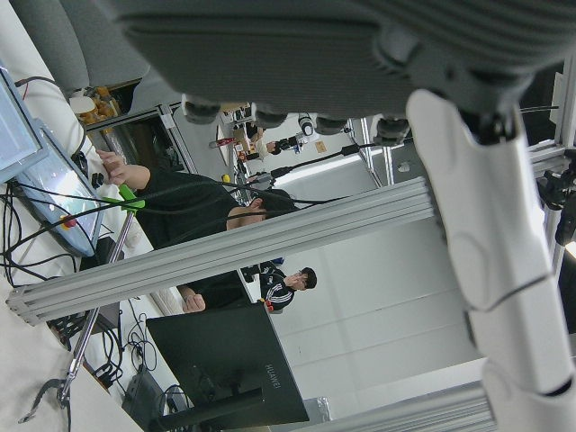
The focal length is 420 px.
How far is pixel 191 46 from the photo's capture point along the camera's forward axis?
0.083 metres

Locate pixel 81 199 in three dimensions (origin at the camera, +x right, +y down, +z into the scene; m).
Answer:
(-0.528, -0.038, 1.055)

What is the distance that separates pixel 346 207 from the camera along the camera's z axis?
623mm

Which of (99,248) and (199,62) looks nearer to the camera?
(199,62)

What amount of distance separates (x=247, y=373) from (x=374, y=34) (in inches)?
46.79

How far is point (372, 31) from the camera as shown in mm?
74

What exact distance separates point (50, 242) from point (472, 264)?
3.357 feet

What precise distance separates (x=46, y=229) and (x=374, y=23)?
3.202 feet

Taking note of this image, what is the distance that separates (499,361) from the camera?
121mm

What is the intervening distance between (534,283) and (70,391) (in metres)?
0.849

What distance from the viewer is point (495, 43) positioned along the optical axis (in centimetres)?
6.6

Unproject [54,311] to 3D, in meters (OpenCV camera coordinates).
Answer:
(-0.383, 0.159, 0.677)

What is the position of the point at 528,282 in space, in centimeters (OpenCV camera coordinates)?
(5.8, 1.6, 10.0)

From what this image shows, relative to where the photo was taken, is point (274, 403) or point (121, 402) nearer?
point (121, 402)

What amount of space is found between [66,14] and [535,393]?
1.930m

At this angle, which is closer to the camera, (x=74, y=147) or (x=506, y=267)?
(x=506, y=267)

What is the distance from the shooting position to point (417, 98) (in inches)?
3.42

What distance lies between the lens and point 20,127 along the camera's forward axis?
793 millimetres

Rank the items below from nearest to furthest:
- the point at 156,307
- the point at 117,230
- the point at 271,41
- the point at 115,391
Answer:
the point at 271,41
the point at 115,391
the point at 117,230
the point at 156,307

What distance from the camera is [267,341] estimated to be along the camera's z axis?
108.8cm

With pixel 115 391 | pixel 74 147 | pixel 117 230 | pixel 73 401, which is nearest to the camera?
pixel 73 401

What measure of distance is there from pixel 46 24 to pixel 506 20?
187.8 cm

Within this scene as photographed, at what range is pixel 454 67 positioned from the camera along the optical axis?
0.075 m
